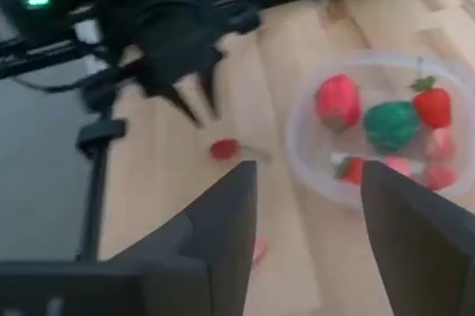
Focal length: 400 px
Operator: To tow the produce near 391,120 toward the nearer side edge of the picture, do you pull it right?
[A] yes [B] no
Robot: A
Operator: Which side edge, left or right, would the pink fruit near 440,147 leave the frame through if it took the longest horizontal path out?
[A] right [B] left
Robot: B
